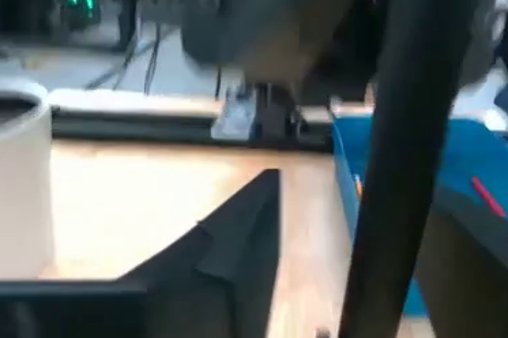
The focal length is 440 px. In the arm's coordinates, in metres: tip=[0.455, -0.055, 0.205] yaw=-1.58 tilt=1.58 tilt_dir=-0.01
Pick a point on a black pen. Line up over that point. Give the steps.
Black pen: pixel (401, 70)
Where the gripper would land: below the image
Error right in the image ≈ -0.001 m
Error up in the image ≈ -0.046 m (measured parallel to the ground, though from here the point appears above the landing spot)
Image right, in the arm's axes = (cos(yaw), sin(yaw)) = (cos(-1.58), sin(-1.58)) = (-0.009, -1.000)
Image up, in the arm's axes = (-sin(yaw), cos(yaw)) = (1.000, -0.009)
Move = error right × image right + error up × image up = -0.001 × (-0.009, -1.000) + (-0.046) × (1.000, -0.009) = (-0.046, 0.001) m
Goal = tip + move = (0.455, -0.055) + (-0.046, 0.001) = (0.409, -0.054) m
Length of the move = √((-0.046)² + 0.001²) = 0.046 m
Already lined up (within 0.02 m)? 0.046 ≥ 0.02, so no
